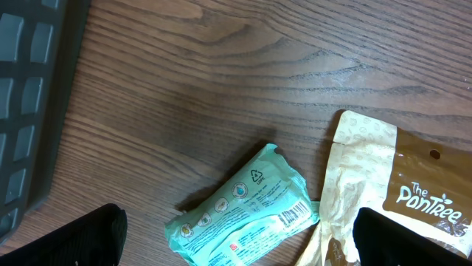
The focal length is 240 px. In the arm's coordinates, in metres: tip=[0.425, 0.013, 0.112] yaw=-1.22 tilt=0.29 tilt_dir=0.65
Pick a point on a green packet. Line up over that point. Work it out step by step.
Green packet: at (259, 209)
Where the gripper would land: (247, 147)
Error right in the image: about 0.012 m
Error up in the image: about -0.045 m
Image right, in the arm's axes = (cos(yaw), sin(yaw)) = (cos(-1.22), sin(-1.22)) = (0.344, -0.939)
Image up, in the arm's axes = (-sin(yaw), cos(yaw)) = (0.939, 0.344)
Move = error right * image right + error up * image up = 0.012 * (0.344, -0.939) + (-0.045) * (0.939, 0.344) = (-0.038, -0.027) m
New position = tip + move = (0.425, 0.013) + (-0.038, -0.027) = (0.387, -0.014) m
Distance to move = sqrt((-0.038)^2 + (-0.027)^2) = 0.047 m
Already lined up (within 0.02 m)? 0.047 >= 0.02, so no
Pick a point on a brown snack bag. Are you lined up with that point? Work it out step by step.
Brown snack bag: at (395, 174)
Where the gripper would land: (247, 147)
Error right in the image: about 0.110 m
Error up in the image: about -0.008 m
Image right, in the arm's axes = (cos(yaw), sin(yaw)) = (cos(-1.22), sin(-1.22)) = (0.344, -0.939)
Image up, in the arm's axes = (-sin(yaw), cos(yaw)) = (0.939, 0.344)
Move = error right * image right + error up * image up = 0.110 * (0.344, -0.939) + (-0.008) * (0.939, 0.344) = (0.030, -0.106) m
New position = tip + move = (0.425, 0.013) + (0.030, -0.106) = (0.455, -0.093) m
Distance to move = sqrt(0.030^2 + (-0.106)^2) = 0.110 m
Lined up (within 0.02 m)? 0.110 >= 0.02, so no
